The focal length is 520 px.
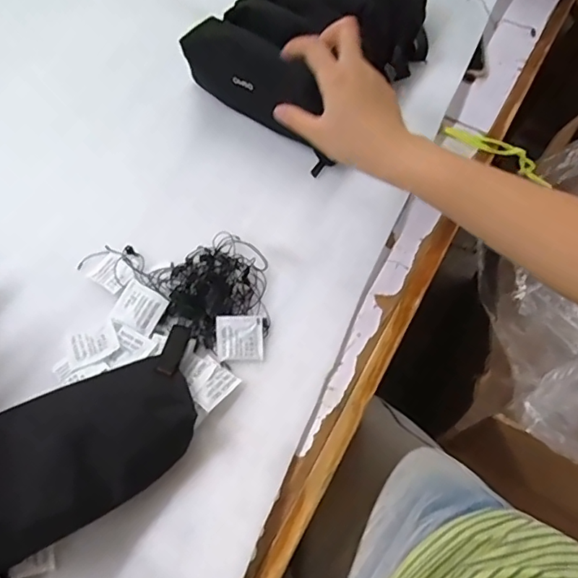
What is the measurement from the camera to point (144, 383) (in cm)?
40.6

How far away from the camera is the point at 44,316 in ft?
1.56

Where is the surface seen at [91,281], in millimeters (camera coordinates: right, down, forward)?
(-188, -7, 491)

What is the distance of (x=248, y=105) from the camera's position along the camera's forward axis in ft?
1.90

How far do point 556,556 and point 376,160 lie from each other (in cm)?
34.7

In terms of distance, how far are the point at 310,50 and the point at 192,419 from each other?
0.33 meters

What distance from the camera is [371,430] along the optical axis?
526mm

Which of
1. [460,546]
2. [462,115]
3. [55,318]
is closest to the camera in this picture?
[460,546]

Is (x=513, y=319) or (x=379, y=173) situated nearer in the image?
(x=379, y=173)

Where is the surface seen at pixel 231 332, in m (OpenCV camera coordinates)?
(-0.051, 0.039, 0.460)

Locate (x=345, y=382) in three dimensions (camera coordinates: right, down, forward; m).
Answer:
(0.050, 0.083, 0.457)

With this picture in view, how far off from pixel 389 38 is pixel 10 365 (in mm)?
531

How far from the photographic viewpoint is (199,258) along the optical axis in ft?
1.65

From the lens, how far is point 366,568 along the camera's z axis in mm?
441

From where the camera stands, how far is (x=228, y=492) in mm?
403

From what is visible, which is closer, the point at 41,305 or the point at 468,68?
the point at 41,305

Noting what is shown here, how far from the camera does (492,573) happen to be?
385 millimetres

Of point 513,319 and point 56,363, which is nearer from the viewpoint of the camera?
point 56,363

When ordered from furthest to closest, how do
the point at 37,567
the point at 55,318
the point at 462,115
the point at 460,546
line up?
1. the point at 462,115
2. the point at 55,318
3. the point at 460,546
4. the point at 37,567

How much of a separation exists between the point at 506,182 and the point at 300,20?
293 mm

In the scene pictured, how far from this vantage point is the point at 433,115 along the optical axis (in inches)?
23.77

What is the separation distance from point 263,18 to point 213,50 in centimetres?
6.4

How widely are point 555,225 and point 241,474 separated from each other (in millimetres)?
305
